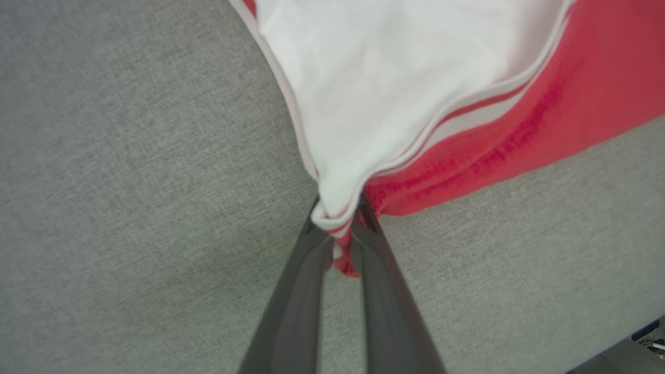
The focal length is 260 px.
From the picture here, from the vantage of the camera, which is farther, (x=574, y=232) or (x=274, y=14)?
(x=574, y=232)

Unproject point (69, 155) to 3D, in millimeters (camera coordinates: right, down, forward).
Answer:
(-116, -10, 107)

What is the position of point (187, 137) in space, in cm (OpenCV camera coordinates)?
(-6.1, -1.7, 10.6)

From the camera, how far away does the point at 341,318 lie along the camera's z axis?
4.90 inches

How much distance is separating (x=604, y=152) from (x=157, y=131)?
205 mm

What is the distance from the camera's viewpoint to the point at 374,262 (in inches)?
2.85

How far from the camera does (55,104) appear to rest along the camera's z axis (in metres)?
0.104

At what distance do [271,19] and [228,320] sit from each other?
13.7 centimetres

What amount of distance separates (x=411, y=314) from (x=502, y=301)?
0.106 meters

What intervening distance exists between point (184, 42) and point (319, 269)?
0.340ft

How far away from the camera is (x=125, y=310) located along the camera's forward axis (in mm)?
119

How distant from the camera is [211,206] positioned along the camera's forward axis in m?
0.111

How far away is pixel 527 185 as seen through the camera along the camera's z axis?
0.116m

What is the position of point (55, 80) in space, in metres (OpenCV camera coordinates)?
(-0.119, -0.042, 0.102)

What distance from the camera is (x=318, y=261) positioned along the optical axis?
72 millimetres

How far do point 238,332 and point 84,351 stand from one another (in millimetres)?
84

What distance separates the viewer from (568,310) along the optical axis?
0.443ft

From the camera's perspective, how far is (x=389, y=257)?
74 millimetres

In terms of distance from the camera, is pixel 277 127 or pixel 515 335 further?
pixel 515 335

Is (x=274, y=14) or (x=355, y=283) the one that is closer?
(x=274, y=14)

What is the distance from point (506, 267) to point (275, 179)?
121 mm
